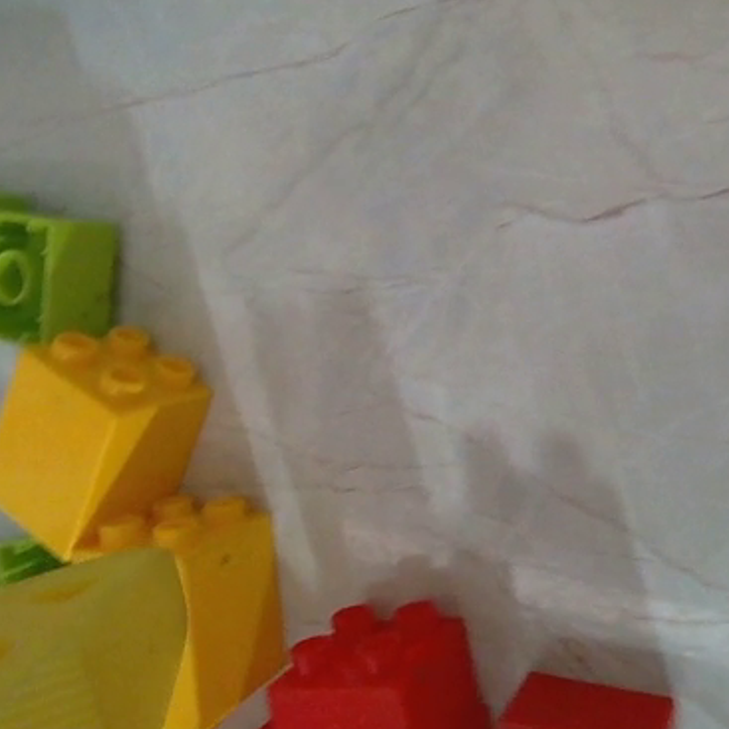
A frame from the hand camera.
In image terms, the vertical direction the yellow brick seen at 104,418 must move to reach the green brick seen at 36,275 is up.
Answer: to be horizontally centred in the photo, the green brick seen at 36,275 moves right.
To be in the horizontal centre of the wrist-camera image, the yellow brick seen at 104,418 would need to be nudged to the right.
